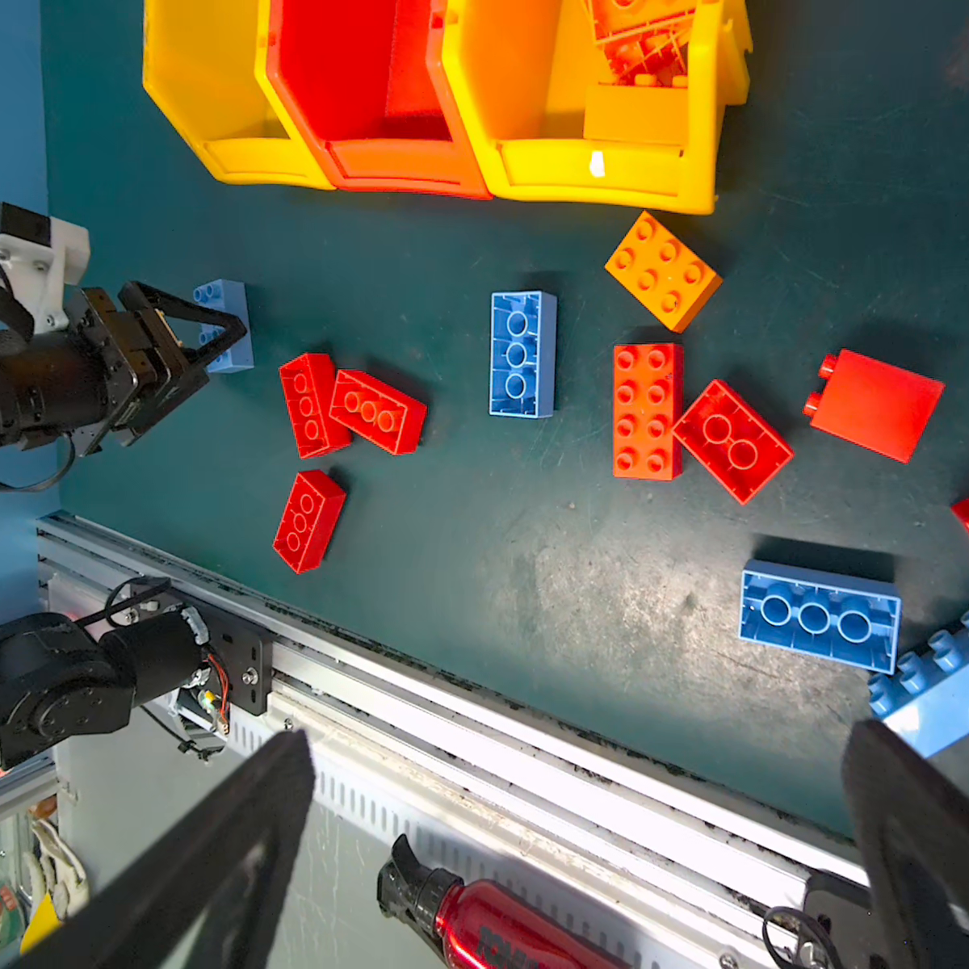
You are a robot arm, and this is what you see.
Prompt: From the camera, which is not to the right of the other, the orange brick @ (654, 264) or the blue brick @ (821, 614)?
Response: The orange brick

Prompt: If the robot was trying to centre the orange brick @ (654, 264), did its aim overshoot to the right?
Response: No

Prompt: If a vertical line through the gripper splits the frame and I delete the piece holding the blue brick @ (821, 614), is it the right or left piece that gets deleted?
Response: Right

